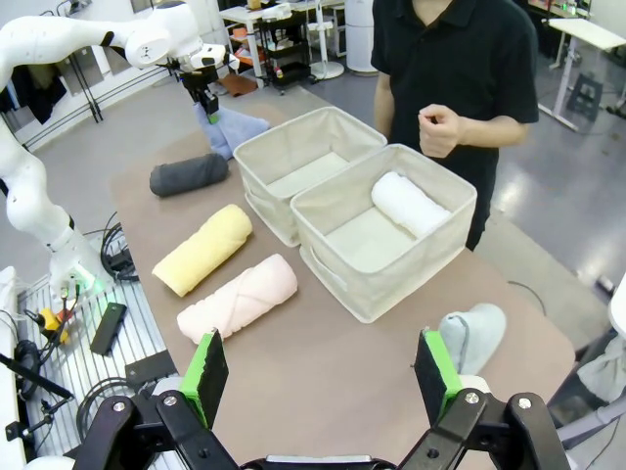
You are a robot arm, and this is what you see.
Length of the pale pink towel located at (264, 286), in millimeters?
about 215 millimeters
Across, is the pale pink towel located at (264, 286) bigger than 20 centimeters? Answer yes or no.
no
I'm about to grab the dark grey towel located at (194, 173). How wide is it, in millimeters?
about 79 millimeters
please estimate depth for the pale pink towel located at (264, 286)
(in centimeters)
about 60.1 centimeters
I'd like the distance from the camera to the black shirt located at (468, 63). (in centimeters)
about 57.3 centimeters
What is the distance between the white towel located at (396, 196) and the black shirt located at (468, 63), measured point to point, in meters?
about 0.306 meters
